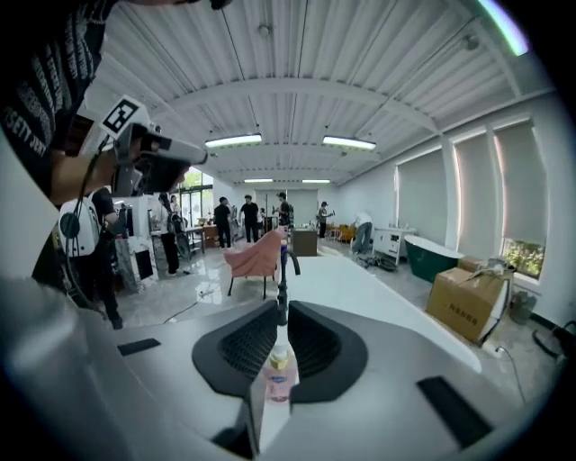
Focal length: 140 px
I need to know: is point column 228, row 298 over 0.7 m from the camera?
yes
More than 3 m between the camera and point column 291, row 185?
yes
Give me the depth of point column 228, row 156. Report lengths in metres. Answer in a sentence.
It's about 3.17 m away.
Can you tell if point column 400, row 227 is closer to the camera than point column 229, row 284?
no
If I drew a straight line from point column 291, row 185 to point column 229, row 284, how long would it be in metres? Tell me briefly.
~4.45 m
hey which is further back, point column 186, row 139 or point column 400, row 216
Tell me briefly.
Point column 400, row 216, by depth.
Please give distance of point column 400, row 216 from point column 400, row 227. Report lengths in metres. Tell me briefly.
roughly 0.29 m
